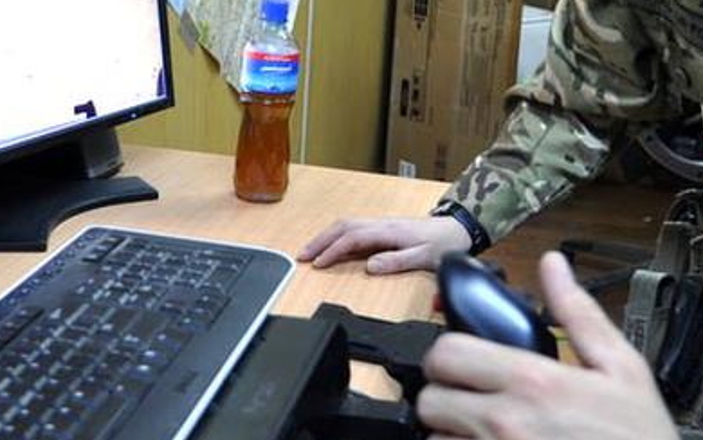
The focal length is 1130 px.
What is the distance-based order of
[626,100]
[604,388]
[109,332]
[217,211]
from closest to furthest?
[604,388] → [109,332] → [217,211] → [626,100]

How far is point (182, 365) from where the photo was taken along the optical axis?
29.4 inches

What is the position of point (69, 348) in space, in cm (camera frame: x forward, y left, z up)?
(75, 19, -9)

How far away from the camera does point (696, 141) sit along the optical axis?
3.09 m

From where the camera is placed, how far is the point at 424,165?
351cm

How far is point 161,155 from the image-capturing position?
1.49 m

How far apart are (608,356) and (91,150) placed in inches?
32.6

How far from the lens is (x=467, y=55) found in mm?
3307

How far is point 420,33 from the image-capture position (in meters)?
3.51

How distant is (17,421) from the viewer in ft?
2.14

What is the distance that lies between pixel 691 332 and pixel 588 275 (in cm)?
171

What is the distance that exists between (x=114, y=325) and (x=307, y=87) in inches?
84.7

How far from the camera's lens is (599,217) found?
372 centimetres

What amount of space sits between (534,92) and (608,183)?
8.25ft

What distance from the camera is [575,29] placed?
5.25 ft

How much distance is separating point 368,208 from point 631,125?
0.49 meters

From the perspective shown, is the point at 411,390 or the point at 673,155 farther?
the point at 673,155

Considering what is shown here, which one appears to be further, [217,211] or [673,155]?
[673,155]

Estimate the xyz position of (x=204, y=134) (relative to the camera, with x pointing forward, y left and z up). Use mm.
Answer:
(2109, 278, 162)

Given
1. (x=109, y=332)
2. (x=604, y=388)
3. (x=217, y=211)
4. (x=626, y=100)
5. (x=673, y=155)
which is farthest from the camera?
(x=673, y=155)

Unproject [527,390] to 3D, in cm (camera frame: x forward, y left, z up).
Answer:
(61, -9, -9)

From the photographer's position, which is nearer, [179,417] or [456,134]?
[179,417]

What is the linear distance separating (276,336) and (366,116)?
289 centimetres
